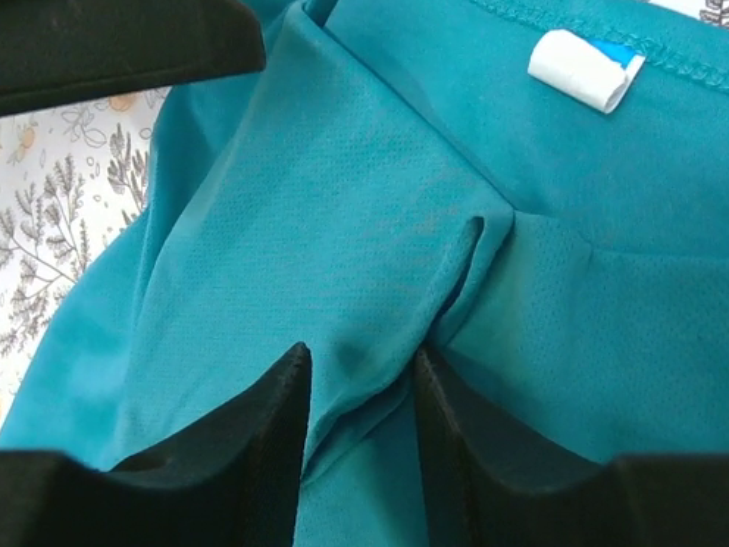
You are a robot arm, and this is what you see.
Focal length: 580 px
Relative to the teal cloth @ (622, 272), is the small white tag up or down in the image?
up
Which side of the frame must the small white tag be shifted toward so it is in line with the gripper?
left
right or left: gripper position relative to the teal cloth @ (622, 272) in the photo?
left
